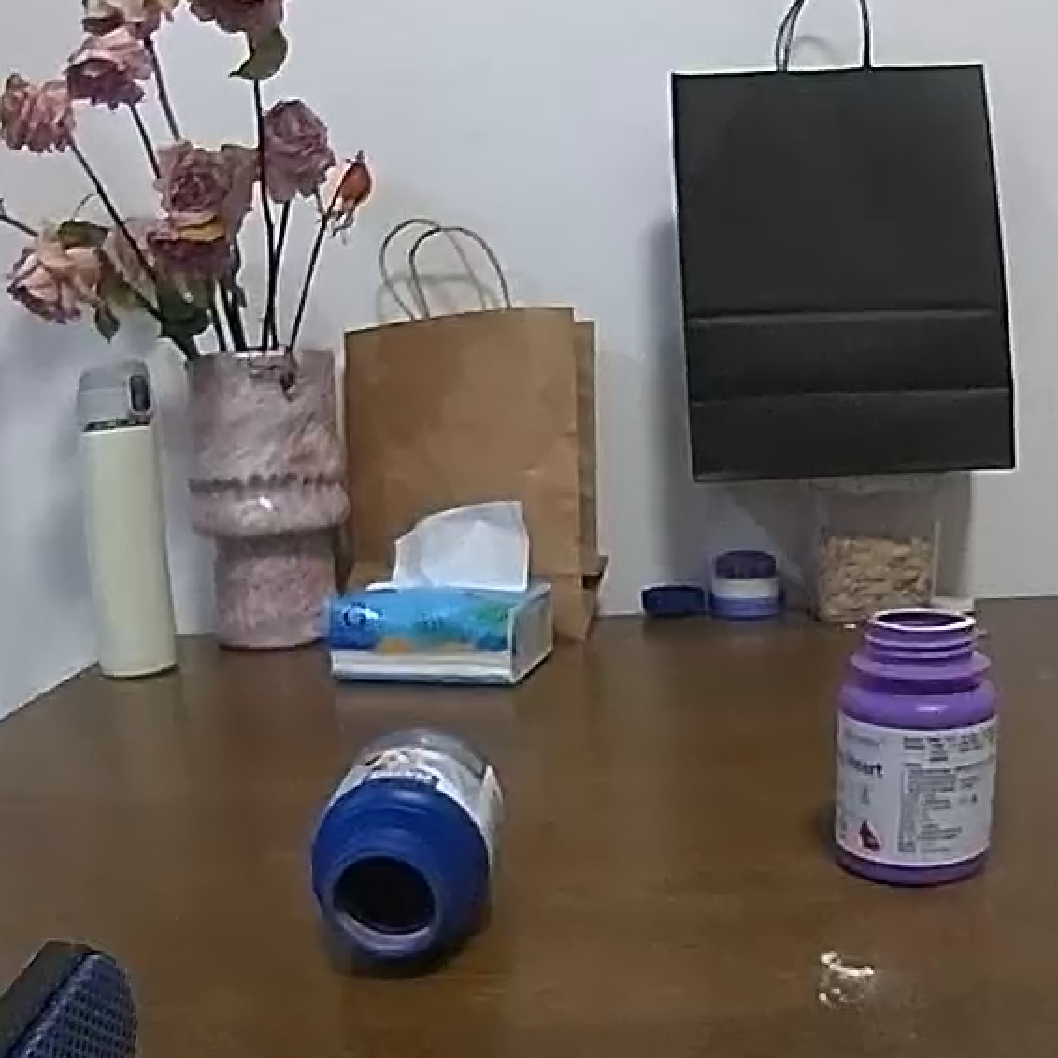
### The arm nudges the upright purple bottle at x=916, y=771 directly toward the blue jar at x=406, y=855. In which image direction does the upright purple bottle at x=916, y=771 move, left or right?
Left

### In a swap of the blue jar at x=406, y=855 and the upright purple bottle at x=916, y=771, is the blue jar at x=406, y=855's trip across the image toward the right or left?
Right

